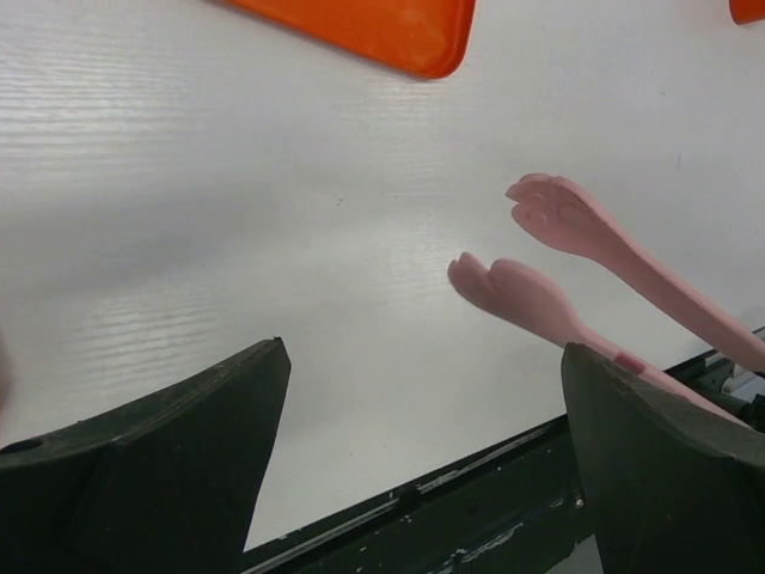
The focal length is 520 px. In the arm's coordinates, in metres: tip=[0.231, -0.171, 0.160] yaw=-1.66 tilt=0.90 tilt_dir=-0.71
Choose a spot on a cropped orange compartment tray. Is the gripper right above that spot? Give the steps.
Cropped orange compartment tray: pixel (408, 35)
Going straight down, the gripper lands at: (263, 277)
Error right in the image ≈ 0.088 m
Error up in the image ≈ 0.131 m
Image right, in the arm's axes = (cos(yaw), sin(yaw)) = (cos(-1.66), sin(-1.66)) = (-0.089, -0.996)
Image up, in the arm's axes = (-sin(yaw), cos(yaw)) = (0.996, -0.089)
Move = error right × image right + error up × image up = 0.088 × (-0.089, -0.996) + 0.131 × (0.996, -0.089) = (0.123, -0.099) m
Target = tip + move = (0.231, -0.171) + (0.123, -0.099) = (0.354, -0.270) m
Distance to move = √(0.123² + (-0.099)²) = 0.158 m
Lined up (within 0.02 m)? 0.158 ≥ 0.02, so no
